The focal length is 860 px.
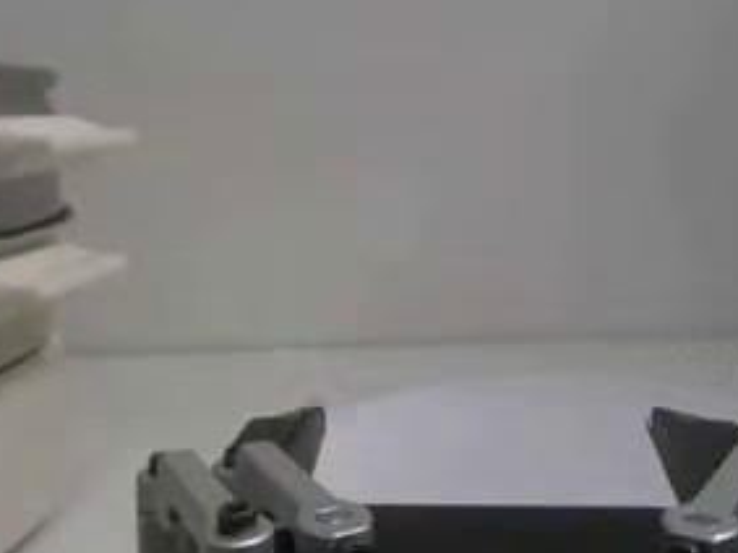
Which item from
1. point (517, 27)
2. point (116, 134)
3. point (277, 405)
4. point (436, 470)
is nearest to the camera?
point (116, 134)

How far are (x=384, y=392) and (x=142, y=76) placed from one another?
0.316m

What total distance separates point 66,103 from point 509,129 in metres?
0.354

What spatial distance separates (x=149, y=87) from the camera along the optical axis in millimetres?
689

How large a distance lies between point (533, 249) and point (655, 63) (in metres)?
0.179

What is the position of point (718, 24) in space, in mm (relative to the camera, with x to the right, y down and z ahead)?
(278, -200, 645)

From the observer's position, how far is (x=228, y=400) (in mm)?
613

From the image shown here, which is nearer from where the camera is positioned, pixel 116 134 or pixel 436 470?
pixel 116 134

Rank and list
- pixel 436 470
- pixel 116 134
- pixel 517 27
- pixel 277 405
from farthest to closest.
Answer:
pixel 517 27 > pixel 277 405 > pixel 436 470 > pixel 116 134

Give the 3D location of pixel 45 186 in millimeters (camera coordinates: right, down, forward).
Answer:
(-147, -42, 405)

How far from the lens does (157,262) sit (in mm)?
718

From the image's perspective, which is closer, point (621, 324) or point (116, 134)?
point (116, 134)

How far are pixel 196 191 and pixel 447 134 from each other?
207 mm

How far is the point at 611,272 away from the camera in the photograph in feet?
2.284

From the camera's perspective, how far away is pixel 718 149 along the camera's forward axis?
2.190ft

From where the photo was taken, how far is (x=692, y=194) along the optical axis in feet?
2.222

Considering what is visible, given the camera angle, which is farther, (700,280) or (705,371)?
(700,280)

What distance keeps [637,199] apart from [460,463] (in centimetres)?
31.9

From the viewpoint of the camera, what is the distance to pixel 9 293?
35.0cm

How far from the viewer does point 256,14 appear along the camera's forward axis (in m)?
0.671

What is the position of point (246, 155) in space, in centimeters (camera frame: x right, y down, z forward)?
(-9.7, -9.8, 69.4)

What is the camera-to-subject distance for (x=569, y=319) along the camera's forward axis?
0.707 m

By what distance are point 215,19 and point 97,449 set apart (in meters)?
0.337
